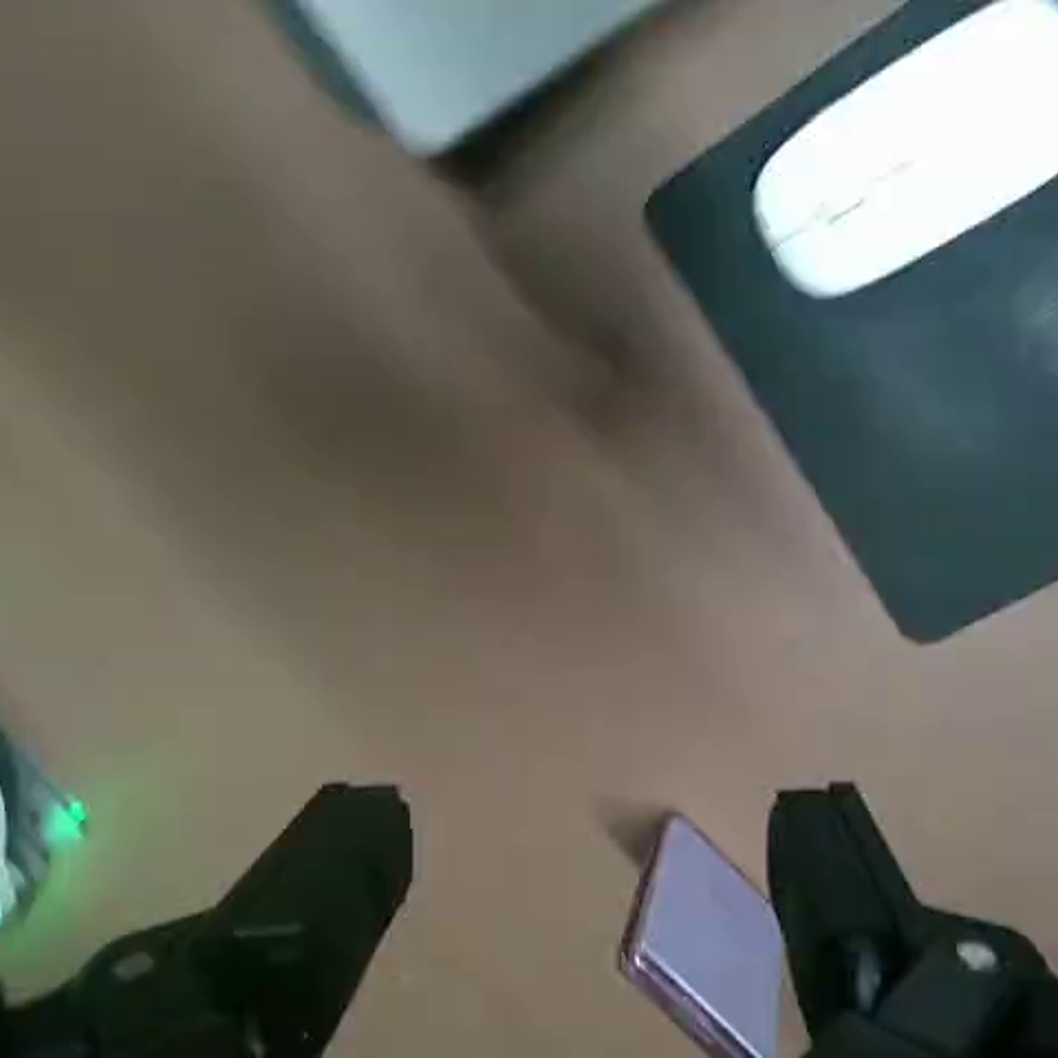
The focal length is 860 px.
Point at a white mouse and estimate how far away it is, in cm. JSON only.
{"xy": [964, 126], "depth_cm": 27.1}
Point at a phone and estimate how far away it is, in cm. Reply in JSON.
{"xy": [699, 948], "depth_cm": 34.0}
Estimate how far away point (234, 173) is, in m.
0.336
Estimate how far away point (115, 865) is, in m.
0.458
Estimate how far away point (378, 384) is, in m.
0.353
